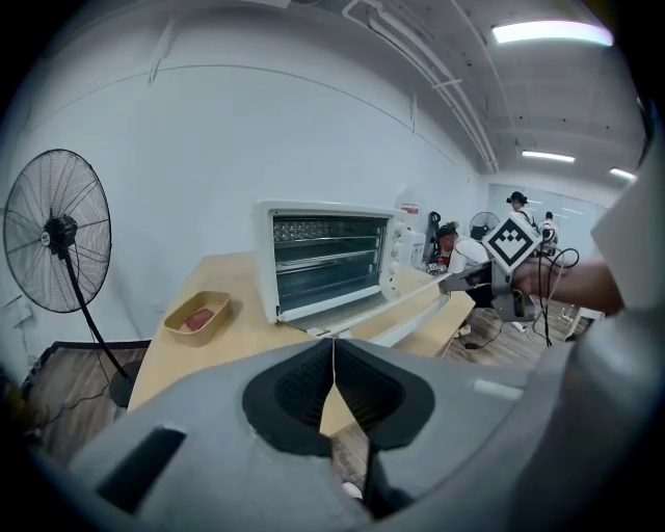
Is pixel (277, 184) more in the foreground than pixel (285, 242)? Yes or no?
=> No.
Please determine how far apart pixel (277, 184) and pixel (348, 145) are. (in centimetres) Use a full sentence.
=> Measured in 3D, the distance from pixel (277, 184) to pixel (348, 145) is 72.3cm.
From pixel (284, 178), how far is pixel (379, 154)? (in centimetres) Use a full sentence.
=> The 3D distance between pixel (284, 178) and pixel (379, 154) comes to 101.6cm.
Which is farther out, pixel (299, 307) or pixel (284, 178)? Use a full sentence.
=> When pixel (299, 307) and pixel (284, 178) are compared by camera distance, the farther is pixel (284, 178).
